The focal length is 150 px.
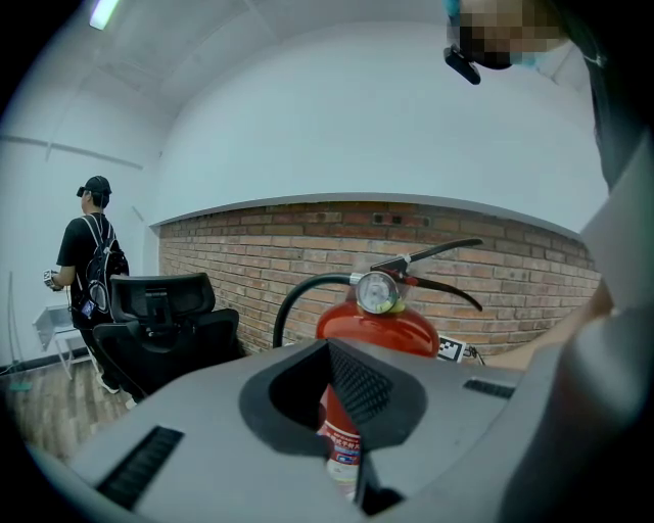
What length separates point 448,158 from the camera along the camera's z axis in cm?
38.0

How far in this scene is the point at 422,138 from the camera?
39.8cm

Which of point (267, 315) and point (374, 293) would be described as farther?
point (267, 315)

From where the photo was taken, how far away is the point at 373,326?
4.82 inches

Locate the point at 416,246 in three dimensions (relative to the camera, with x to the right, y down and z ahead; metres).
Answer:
(0.361, -0.065, 0.559)

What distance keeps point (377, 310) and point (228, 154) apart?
1.02m

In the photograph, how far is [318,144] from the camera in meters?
0.51

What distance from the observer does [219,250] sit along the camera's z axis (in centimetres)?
89.2

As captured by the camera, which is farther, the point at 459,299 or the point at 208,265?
the point at 208,265

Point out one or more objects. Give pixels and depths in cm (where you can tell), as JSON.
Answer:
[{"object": "pressure gauge", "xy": [376, 291], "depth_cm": 12.6}, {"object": "pale label", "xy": [342, 456]}]

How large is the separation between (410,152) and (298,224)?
54.1 cm

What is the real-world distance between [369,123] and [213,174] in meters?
0.86

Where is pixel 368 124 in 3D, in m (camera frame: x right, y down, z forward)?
(0.160, -0.522, 0.449)

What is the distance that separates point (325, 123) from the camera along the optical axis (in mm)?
496

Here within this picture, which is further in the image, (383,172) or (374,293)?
(383,172)

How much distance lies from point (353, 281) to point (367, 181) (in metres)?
0.44

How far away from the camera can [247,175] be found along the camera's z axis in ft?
2.03

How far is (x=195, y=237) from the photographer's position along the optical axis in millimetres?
990
